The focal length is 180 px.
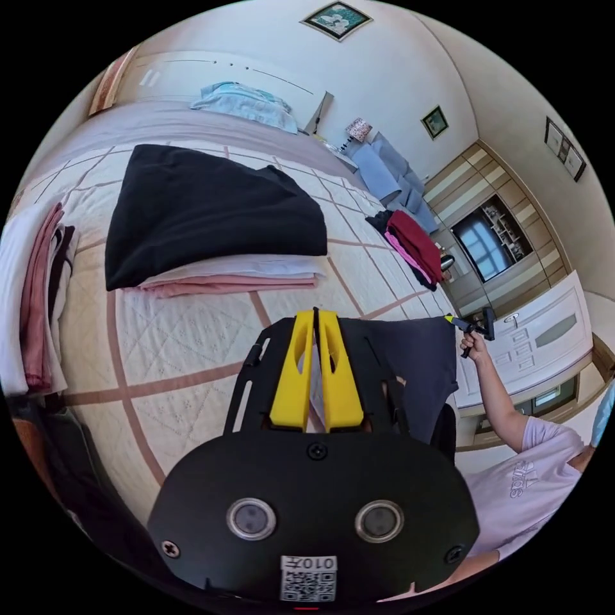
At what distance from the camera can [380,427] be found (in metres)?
0.056

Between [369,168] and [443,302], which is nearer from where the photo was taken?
[443,302]

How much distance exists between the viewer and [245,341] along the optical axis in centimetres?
19.2

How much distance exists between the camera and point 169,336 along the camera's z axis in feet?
0.491

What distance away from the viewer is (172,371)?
138 mm

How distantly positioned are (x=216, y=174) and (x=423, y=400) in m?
0.544

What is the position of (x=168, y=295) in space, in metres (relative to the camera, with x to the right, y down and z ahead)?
(-0.152, -0.021, 0.158)

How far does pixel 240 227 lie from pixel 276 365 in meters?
0.137

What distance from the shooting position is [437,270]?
63.3 centimetres

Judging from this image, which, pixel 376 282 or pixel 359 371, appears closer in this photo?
pixel 359 371

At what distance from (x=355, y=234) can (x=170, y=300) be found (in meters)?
0.485

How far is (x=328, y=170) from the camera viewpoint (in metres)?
0.710

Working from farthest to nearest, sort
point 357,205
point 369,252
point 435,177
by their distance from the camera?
point 435,177, point 357,205, point 369,252

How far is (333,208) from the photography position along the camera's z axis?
0.493 m

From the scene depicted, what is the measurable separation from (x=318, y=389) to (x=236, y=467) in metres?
0.184

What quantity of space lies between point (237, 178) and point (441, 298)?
886 mm

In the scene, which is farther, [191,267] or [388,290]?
[388,290]

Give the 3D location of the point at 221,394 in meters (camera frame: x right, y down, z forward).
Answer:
(-0.086, 0.079, 0.154)

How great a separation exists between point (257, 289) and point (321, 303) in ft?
0.344

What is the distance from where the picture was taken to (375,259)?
47.7 cm

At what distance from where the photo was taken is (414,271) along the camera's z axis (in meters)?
0.632

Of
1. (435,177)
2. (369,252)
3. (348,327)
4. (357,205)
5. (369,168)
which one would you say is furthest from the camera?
(435,177)

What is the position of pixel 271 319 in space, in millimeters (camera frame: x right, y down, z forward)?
(-47, 7, 223)
